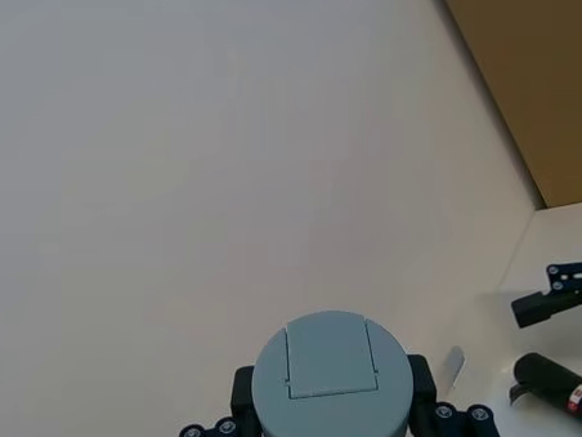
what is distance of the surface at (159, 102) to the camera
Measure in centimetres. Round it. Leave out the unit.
47
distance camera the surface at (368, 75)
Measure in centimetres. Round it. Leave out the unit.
66
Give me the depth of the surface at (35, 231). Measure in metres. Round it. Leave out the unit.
0.40
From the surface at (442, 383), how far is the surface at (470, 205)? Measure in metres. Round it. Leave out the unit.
0.30
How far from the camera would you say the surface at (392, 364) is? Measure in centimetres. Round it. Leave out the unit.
17
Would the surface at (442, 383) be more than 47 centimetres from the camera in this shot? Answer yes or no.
Yes
